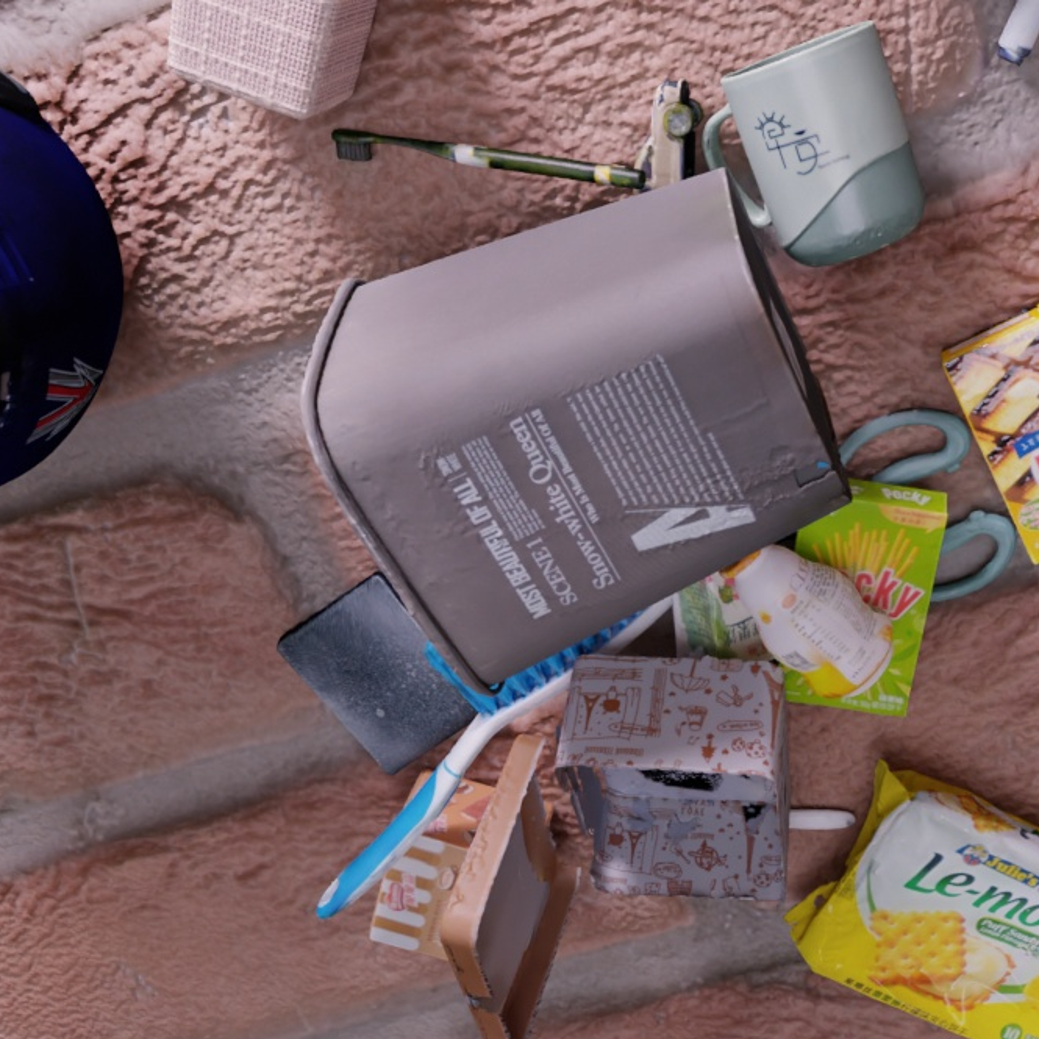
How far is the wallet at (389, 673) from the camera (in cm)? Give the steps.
Opposite edges: (325, 605), (428, 752)
Physical size across the line of sight ≈ 11.7 cm
Apparent size = √((428 - 325)² + (752 - 605)²) = 179 px
Focal length ≈ 1430 px
Depth = focal length × physical size / apparent size = 1430 × 11.7 / 179 = 93.5 cm
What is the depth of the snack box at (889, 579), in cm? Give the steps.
Opposite edges: (875, 482), (843, 709)
Physical size across the line of sight ≈ 13.9 cm
Apparent size = √((875 - 843)² + (709 - 482)²) = 229 px
Depth = focal length × physical size / apparent size = 1430 × 13.9 / 229 = 86.8 cm
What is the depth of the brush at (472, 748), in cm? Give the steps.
Opposite edges: (319, 917), (657, 602)
Physical size across the line of sight ≈ 28.3 cm
Apparent size = √((657 - 319)² + (917 - 602)²) = 462 px
Depth = focal length × physical size / apparent size = 1430 × 28.3 / 462 = 87.6 cm
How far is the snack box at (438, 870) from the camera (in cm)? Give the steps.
Opposite edges: (468, 781), (417, 953)
Physical size across the line of sight ≈ 12.0 cm
Apparent size = √((468 - 417)² + (953 - 781)²) = 179 px
Depth = focal length × physical size / apparent size = 1430 × 12.0 / 179 = 95.9 cm
